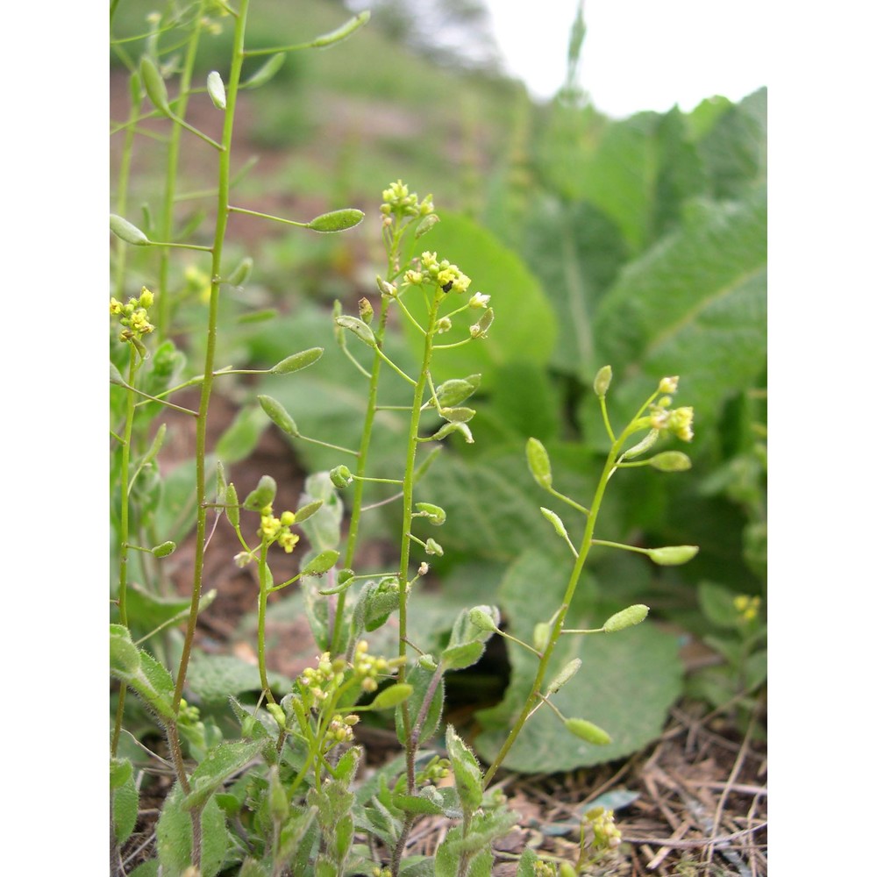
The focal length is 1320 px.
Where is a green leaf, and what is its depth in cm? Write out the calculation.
Location: (599, 688)
Edges: (515, 563), (622, 756)
Apparent size = √((622 - 515)² + (756 - 563)²) = 221 px
True size ≈ 3.8 cm
Depth = focal length × true size / apparent size = 1320 × 3.8 / 221 = 22.7 cm
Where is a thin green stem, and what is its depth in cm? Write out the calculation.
Location: (124, 526)
Edges: (114, 754), (131, 347)
Apparent size = √((131 - 114)² + (754 - 347)²) = 407 px
True size ≈ 5.0 cm
Depth = focal length × true size / apparent size = 1320 × 5.0 / 407 = 16.2 cm
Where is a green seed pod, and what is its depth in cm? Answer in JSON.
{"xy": [340, 32], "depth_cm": 15.1}
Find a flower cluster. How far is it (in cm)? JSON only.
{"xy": [438, 274], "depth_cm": 15.4}
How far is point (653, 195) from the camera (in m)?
0.313
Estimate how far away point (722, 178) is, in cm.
29.9
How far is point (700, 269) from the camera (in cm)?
26.2
